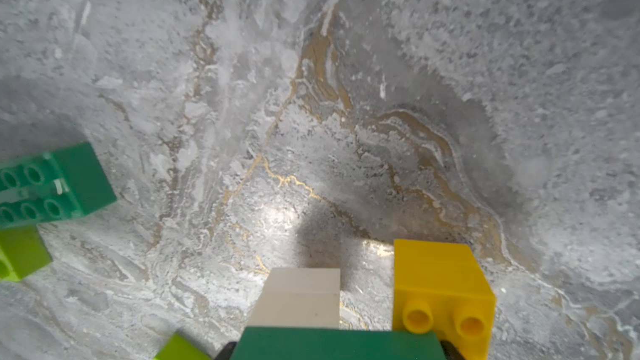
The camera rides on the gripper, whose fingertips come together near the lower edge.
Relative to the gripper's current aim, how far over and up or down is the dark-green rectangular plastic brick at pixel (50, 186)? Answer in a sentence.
Slide 141 millimeters to the left and 31 millimeters up.
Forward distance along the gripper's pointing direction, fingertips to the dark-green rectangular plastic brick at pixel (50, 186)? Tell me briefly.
61 millimeters forward.
